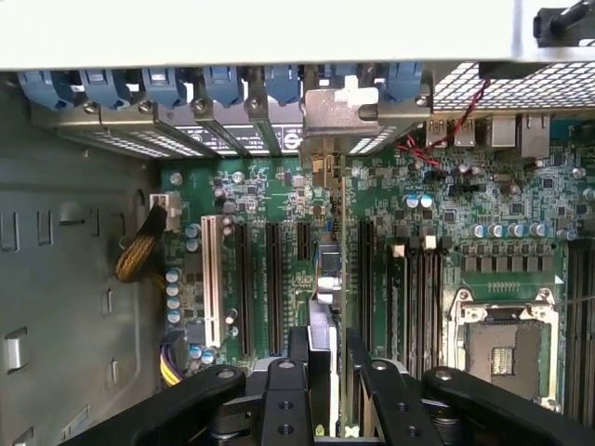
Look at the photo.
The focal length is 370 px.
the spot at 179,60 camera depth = 0.092 metres
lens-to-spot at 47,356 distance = 0.145 metres
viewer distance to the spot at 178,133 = 0.161 metres
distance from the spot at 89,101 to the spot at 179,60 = 0.061 metres
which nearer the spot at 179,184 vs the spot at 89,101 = The spot at 89,101
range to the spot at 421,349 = 0.248 metres
